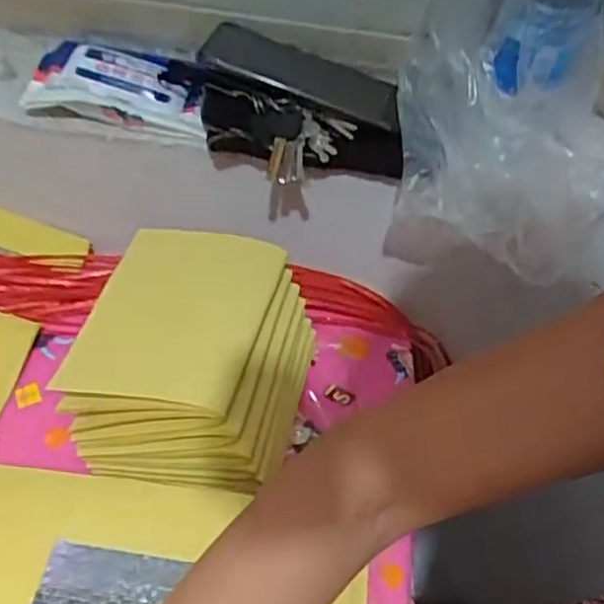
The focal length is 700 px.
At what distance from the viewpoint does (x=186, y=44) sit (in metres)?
0.624

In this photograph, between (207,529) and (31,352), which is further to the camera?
(31,352)

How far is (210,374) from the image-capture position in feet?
1.871

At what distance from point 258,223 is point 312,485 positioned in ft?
1.086

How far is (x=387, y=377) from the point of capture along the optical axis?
576 millimetres

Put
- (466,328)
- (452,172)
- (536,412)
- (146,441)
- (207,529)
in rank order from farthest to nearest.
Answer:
1. (466,328)
2. (452,172)
3. (146,441)
4. (207,529)
5. (536,412)

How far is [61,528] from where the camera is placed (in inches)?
14.97

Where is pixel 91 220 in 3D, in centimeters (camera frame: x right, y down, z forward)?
(-19.4, -7.5, 64.5)

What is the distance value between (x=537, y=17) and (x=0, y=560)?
46.8 centimetres

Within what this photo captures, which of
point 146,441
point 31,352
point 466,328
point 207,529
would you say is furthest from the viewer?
point 466,328

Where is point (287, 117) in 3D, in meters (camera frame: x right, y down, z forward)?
(-0.011, -0.139, 0.528)

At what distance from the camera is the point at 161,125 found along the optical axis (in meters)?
0.575

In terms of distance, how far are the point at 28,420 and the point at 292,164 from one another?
0.277 m

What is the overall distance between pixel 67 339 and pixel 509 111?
394mm

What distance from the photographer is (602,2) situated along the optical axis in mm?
476

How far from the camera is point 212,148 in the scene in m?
0.544

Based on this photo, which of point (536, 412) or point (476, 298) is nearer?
point (536, 412)

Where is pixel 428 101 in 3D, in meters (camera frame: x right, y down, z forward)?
(0.098, -0.156, 0.541)

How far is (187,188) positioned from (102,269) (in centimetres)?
10.2

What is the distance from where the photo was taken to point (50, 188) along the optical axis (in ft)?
2.061

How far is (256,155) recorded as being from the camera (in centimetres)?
55.2

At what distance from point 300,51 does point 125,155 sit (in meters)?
0.176
